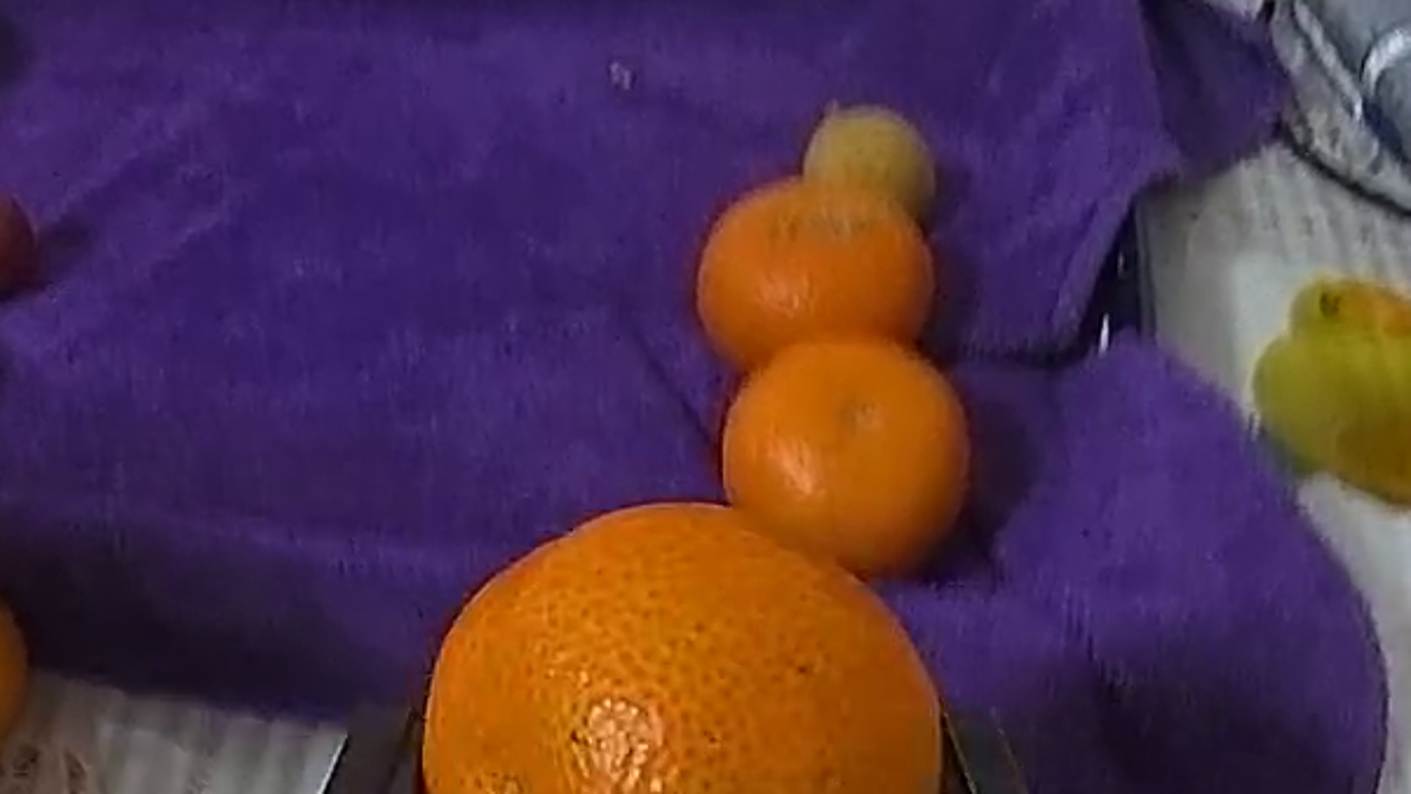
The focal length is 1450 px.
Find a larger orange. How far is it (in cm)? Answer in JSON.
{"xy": [679, 727], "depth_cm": 10.0}
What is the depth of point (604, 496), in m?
0.249
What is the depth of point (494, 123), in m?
0.330
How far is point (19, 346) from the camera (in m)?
0.287
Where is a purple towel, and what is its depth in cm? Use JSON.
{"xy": [367, 186], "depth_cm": 31.6}
